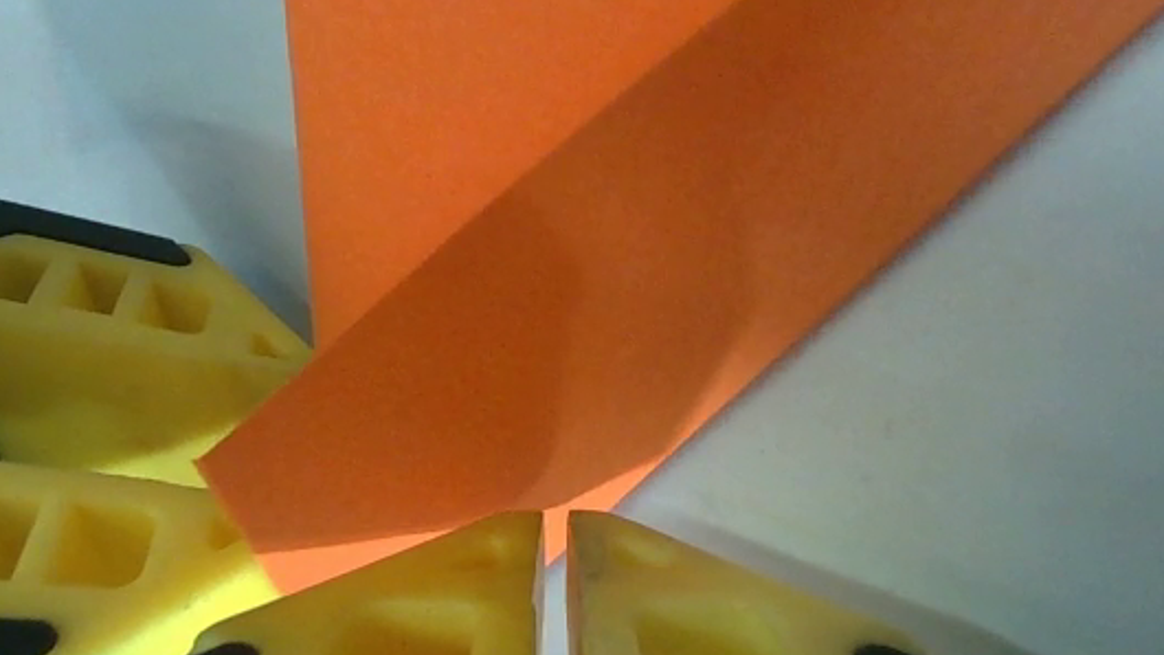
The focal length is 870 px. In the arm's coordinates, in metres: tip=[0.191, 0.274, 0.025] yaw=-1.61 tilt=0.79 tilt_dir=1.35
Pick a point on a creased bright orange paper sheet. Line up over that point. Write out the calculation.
Creased bright orange paper sheet: at (528, 374)
Spot straight below the gripper: (627, 505)
Offset right in the image ≈ -0.014 m
Offset up in the image ≈ 0.013 m
Image right, in the arm's axes = (cos(yaw), sin(yaw)) = (cos(-1.61), sin(-1.61)) = (-0.039, -0.999)
Image up, in the arm's axes = (-sin(yaw), cos(yaw)) = (0.999, -0.039)
Move = offset right · image right + offset up · image up = -0.014 · (-0.039, -0.999) + 0.013 · (0.999, -0.039) = (0.014, 0.013) m
Target = tip + move = (0.191, 0.274) + (0.014, 0.013) = (0.205, 0.287) m
Length of the move = √(0.014² + 0.013²) = 0.019 m
Lined up before moving (within 0.02 m)? 0.019 < 0.02, so yes
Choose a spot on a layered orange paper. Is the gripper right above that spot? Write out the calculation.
Layered orange paper: at (673, 12)
Spot straight below the gripper: (627, 505)
Offset right in the image ≈ -0.001 m
Offset up in the image ≈ 0.056 m
Image right, in the arm's axes = (cos(yaw), sin(yaw)) = (cos(-1.61), sin(-1.61)) = (-0.039, -0.999)
Image up, in the arm's axes = (-sin(yaw), cos(yaw)) = (0.999, -0.039)
Move = offset right · image right + offset up · image up = -0.001 · (-0.039, -0.999) + 0.056 · (0.999, -0.039) = (0.056, -0.001) m
Target = tip + move = (0.191, 0.274) + (0.056, -0.001) = (0.247, 0.273) m
Length of the move = √(0.056² + (-0.001)²) = 0.056 m
Lined up (within 0.02 m)? 0.056 ≥ 0.02, so no
